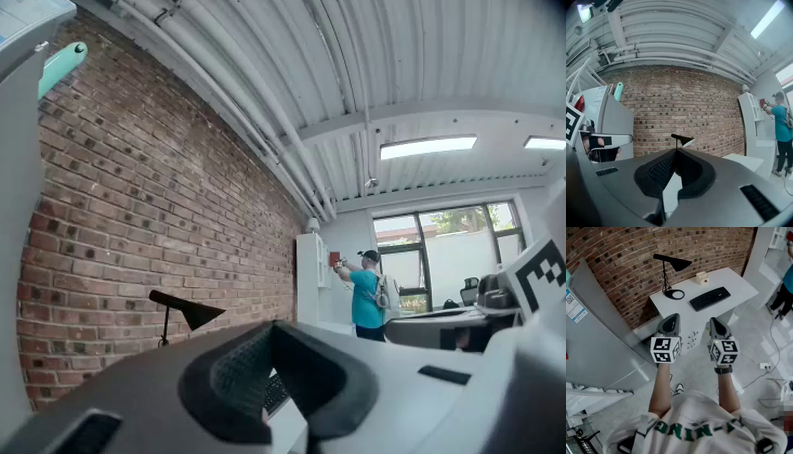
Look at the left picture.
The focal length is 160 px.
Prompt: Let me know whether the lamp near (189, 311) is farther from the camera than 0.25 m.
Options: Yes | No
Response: Yes

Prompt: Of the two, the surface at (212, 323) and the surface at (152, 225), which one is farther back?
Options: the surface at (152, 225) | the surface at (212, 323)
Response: the surface at (212, 323)

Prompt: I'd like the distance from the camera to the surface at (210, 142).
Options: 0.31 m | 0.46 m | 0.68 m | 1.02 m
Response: 1.02 m

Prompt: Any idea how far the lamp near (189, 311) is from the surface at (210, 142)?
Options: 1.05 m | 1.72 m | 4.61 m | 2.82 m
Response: 1.05 m

